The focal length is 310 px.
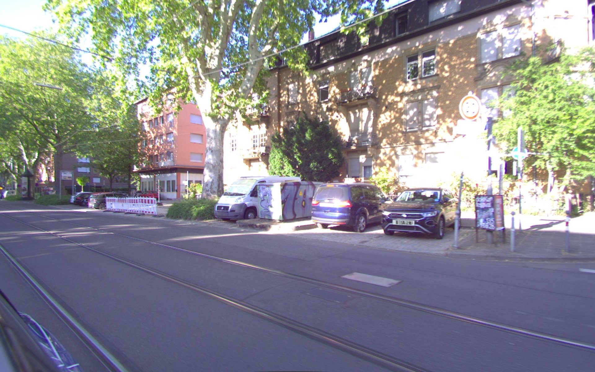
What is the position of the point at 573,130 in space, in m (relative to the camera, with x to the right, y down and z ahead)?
(11.90, -2.25, 13.11)

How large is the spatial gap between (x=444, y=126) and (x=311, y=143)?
29.1 ft

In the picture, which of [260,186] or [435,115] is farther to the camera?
[435,115]

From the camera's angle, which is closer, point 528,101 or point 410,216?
point 410,216

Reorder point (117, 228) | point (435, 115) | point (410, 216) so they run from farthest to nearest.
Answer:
point (435, 115) → point (117, 228) → point (410, 216)

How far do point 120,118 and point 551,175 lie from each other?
39.9 meters

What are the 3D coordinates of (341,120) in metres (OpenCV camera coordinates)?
(4.07, -5.20, 25.69)

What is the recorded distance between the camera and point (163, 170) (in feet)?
147

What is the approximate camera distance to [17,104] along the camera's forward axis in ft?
112

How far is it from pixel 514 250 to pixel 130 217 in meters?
20.6

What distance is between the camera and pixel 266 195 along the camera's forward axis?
1276 cm

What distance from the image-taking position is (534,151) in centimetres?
1518

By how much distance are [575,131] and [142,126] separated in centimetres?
4541

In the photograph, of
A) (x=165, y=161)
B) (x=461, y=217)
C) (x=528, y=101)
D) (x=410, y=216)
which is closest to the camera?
(x=410, y=216)

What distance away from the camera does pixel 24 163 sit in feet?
221

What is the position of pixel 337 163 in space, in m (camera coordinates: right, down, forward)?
(3.33, -1.57, 23.39)

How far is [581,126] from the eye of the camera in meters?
13.1

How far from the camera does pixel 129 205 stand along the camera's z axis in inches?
838

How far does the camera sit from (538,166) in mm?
17131

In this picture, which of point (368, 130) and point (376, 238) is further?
point (368, 130)

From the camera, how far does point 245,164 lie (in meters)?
32.5

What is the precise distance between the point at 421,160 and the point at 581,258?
1545 cm

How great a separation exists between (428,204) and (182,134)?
41.0 metres
